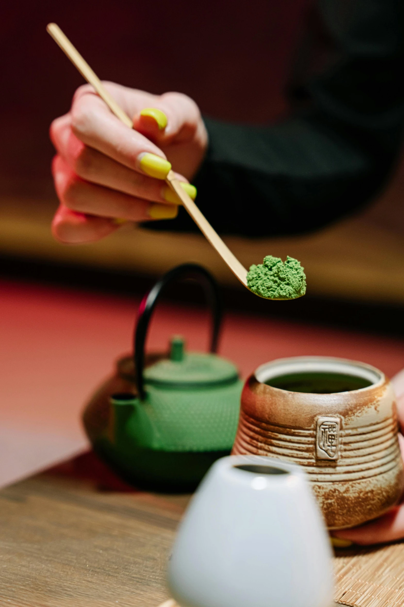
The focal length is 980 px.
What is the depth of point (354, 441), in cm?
67.7
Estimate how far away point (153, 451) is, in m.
0.79
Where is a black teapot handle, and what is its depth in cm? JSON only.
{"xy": [152, 302], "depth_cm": 80.9}
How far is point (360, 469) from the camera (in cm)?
67.9
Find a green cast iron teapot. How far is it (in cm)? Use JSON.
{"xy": [166, 403], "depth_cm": 80.7}
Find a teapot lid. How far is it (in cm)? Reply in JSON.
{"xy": [189, 368], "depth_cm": 84.4}
